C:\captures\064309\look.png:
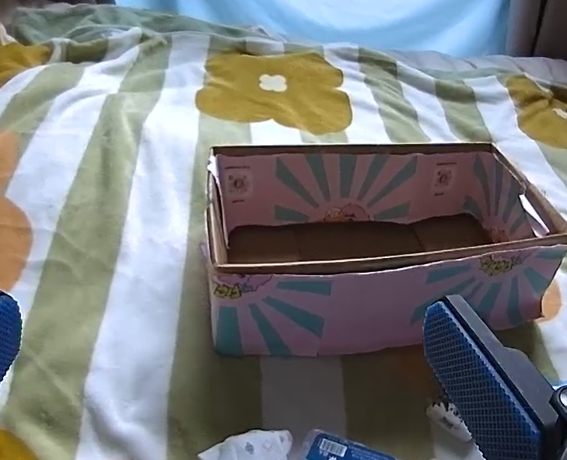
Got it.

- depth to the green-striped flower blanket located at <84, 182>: 0.480 m.
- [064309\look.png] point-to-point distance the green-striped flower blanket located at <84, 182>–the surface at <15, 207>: 0.082 m.
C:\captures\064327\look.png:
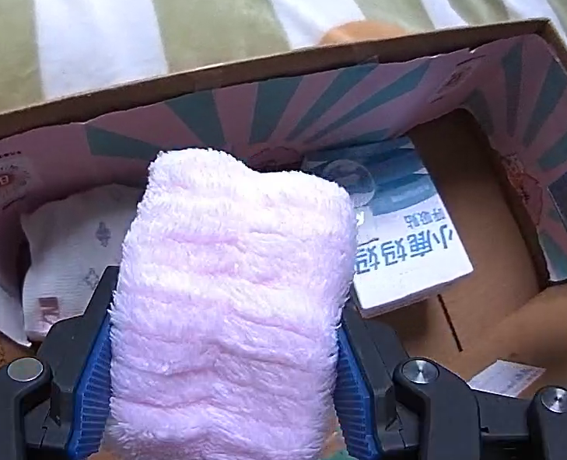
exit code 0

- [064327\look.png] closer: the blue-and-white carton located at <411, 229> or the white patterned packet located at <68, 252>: The white patterned packet.
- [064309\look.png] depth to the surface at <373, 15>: 1.125 m.
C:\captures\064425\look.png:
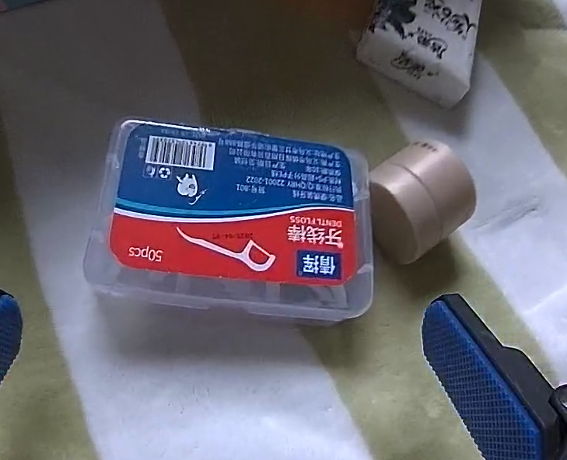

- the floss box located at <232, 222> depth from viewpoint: 0.125 m.
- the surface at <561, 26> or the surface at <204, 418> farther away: The surface at <561, 26>.
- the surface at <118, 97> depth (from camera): 0.148 m.
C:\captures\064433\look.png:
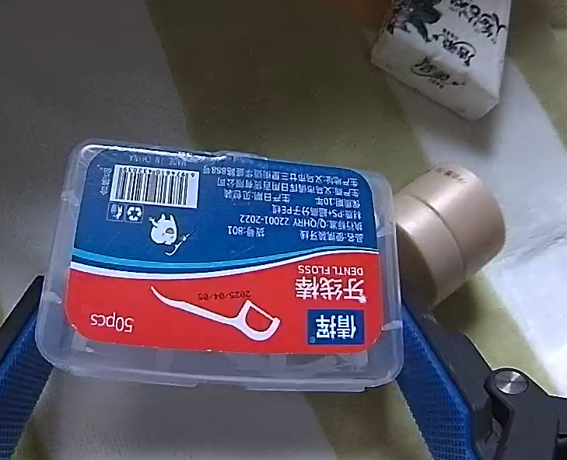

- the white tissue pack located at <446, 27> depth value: 0.145 m.
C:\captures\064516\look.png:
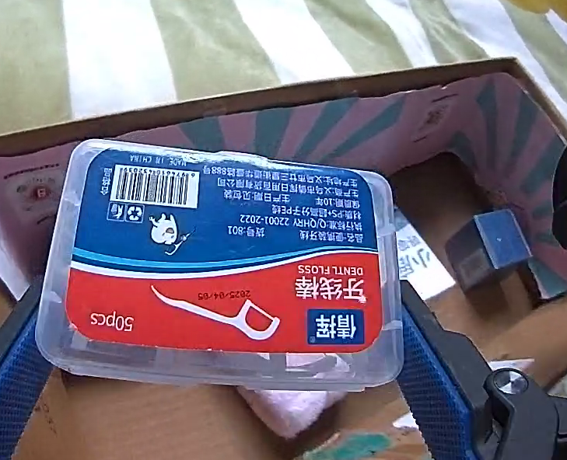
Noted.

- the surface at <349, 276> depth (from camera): 0.102 m.
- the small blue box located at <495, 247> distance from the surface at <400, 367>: 0.202 m.
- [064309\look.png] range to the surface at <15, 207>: 0.433 m.
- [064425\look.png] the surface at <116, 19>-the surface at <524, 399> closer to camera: The surface at <524, 399>.
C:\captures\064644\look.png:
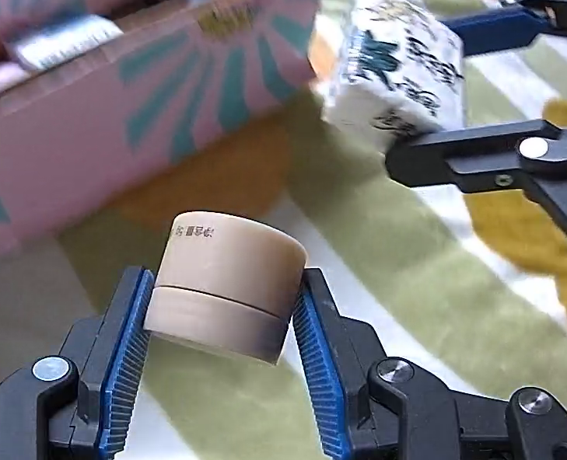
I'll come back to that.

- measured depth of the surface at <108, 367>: 0.079 m.
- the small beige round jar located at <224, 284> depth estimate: 0.097 m.
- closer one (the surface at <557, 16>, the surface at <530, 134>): The surface at <530, 134>.
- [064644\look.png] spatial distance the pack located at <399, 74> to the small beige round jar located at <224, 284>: 0.086 m.
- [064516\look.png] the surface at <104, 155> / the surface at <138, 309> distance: 0.036 m.
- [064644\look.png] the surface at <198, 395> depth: 0.236 m.
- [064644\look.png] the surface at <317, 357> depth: 0.094 m.
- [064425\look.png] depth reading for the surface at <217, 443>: 0.120 m.
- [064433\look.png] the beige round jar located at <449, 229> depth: 0.118 m.
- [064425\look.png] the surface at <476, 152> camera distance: 0.182 m.
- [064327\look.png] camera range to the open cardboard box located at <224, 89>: 0.163 m.
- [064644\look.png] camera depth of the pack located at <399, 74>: 0.139 m.
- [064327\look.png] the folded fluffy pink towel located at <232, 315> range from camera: 0.094 m.
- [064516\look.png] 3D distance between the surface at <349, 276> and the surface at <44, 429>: 0.132 m.
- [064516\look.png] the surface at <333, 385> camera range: 0.096 m.
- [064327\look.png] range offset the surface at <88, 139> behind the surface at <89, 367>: 0.075 m.
